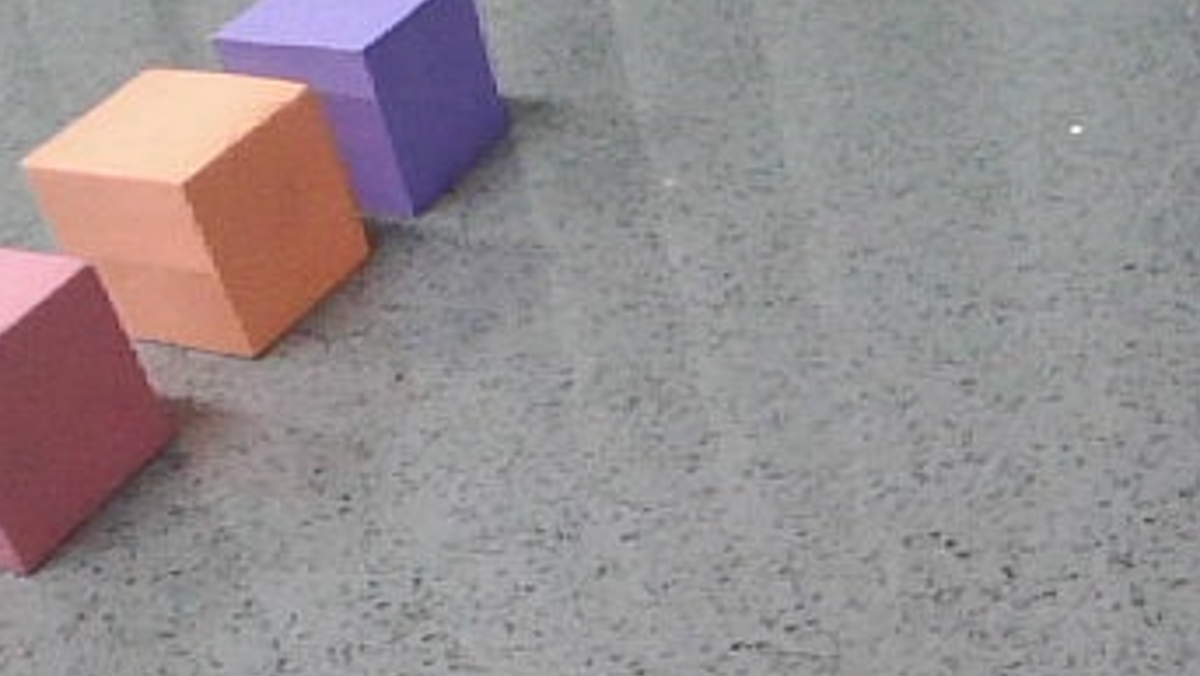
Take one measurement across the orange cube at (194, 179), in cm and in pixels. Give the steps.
Actual size ≈ 8.8 cm
Endpoints: (126, 84), (296, 320)
Apparent size = √((296 - 126)² + (320 - 84)²) = 291 px
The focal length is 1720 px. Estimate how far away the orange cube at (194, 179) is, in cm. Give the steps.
Depth = focal length · actual size / apparent size = 1720 · 8.8 / 291 = 52.0 cm
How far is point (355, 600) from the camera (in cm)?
42.2
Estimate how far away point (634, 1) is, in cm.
67.6
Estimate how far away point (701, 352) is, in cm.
48.5
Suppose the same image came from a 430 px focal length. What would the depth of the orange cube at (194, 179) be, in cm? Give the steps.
Depth = focal length · actual size / apparent size = 430 · 8.8 / 291 = 13.0 cm
